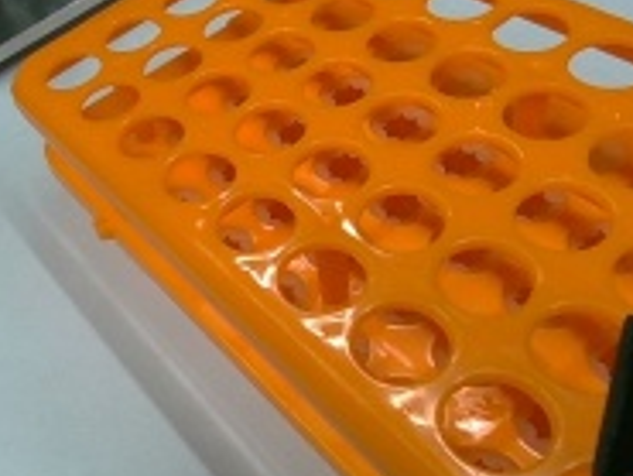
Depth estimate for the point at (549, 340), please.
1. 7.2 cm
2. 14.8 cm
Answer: 2
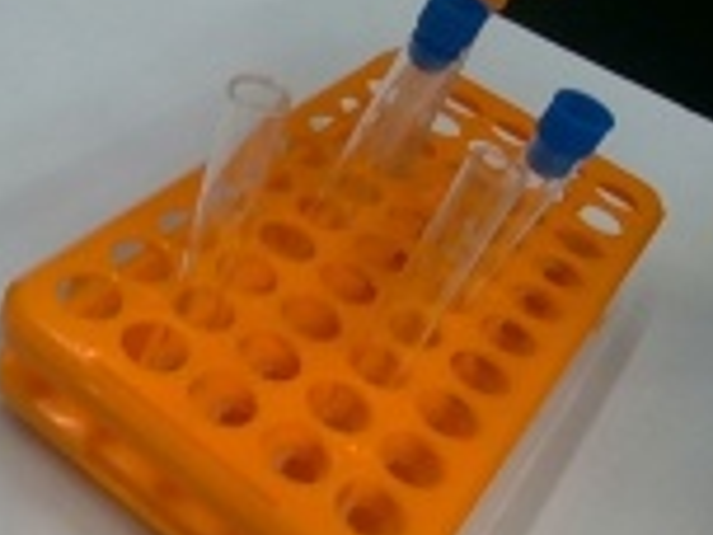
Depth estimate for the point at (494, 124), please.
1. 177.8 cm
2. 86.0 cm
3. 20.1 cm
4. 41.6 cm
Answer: 4
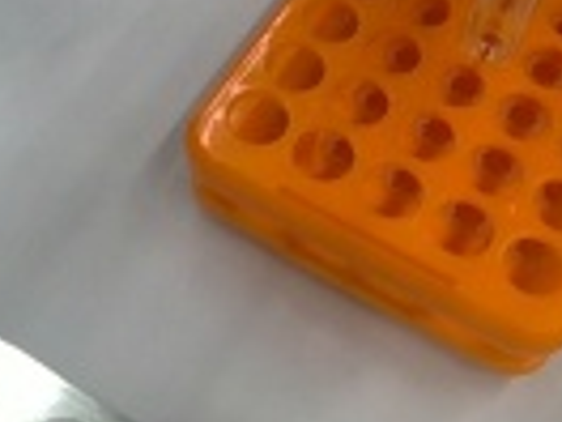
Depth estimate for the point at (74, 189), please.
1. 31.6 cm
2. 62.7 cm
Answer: 1
